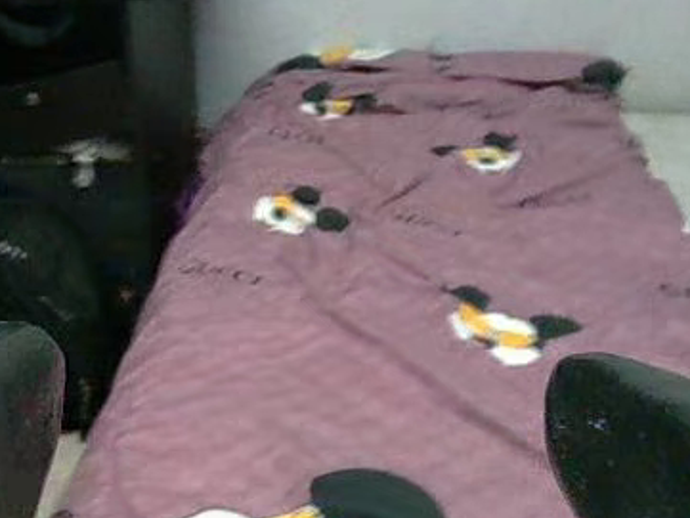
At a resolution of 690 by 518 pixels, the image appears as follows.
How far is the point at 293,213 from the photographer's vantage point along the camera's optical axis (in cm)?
99.6

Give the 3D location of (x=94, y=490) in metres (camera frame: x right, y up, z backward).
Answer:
(-0.192, -0.177, -0.567)

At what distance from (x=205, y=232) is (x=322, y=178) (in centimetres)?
20.5

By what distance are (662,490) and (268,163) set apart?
1063mm

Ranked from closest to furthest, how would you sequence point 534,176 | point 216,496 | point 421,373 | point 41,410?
point 41,410 < point 216,496 < point 421,373 < point 534,176

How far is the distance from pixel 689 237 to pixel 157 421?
2.193 ft

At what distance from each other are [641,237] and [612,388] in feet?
3.035

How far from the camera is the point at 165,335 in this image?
0.745m

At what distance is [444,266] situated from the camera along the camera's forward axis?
0.890 m

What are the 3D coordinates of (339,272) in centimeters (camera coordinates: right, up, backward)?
(-0.8, -1.6, -86.8)

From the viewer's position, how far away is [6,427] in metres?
0.075

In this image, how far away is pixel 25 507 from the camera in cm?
8.5

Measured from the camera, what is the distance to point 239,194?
1.037 metres

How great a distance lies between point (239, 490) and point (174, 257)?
41.0 centimetres

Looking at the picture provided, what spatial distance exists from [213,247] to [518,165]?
473mm

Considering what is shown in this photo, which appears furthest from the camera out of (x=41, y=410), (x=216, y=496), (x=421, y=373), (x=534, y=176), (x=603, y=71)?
(x=603, y=71)

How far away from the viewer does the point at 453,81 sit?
1377mm

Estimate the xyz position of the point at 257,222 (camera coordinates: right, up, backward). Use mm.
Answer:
(-111, 45, -971)

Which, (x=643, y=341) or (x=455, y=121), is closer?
(x=643, y=341)

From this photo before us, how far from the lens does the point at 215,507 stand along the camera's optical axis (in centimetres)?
55.0

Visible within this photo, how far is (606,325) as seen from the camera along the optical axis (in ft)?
2.607

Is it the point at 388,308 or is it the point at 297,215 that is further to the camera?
the point at 297,215
